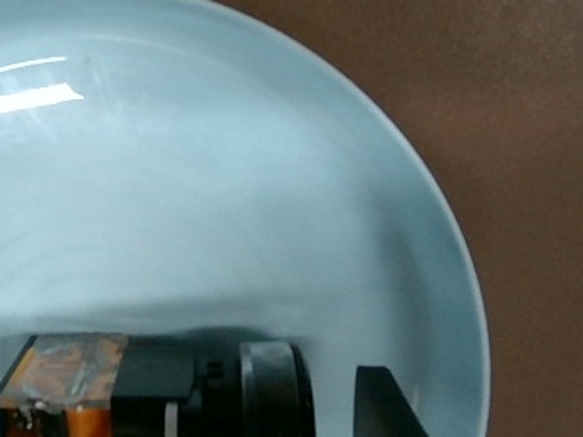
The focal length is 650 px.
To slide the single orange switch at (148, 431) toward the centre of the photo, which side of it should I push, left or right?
left

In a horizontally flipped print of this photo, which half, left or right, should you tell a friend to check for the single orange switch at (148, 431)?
right

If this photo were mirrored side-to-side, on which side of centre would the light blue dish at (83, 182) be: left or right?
right

